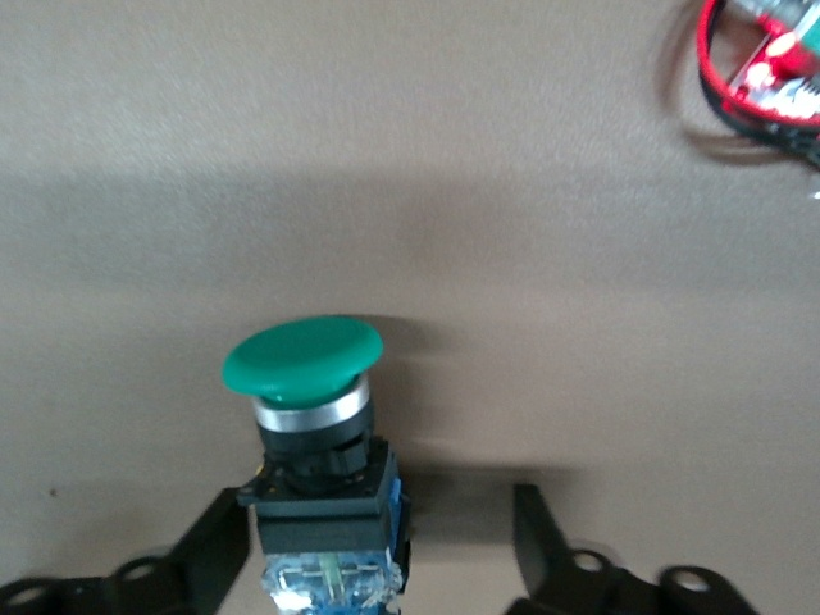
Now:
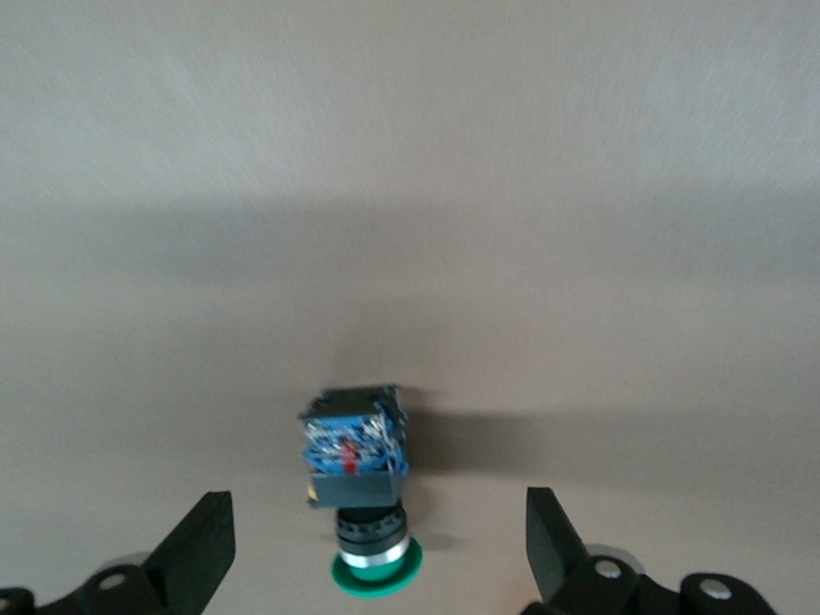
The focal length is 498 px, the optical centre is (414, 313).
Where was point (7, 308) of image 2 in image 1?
out of view
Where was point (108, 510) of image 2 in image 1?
out of view
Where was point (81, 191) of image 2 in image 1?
out of view
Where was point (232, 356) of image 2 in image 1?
out of view
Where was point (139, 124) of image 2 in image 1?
out of view
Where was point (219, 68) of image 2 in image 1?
out of view
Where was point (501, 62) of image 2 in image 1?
[162, 223]
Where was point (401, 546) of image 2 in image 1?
out of view
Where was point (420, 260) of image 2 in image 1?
[103, 442]
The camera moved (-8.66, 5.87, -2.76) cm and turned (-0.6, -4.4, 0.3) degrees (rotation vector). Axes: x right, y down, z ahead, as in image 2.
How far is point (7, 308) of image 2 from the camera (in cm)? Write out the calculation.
Same point in image 1: out of view, so can't triangulate
Depth by eye ≈ 22.0 cm
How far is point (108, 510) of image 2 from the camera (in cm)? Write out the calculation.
Same point in image 1: out of view, so can't triangulate
Depth by eye ≈ 24.3 cm
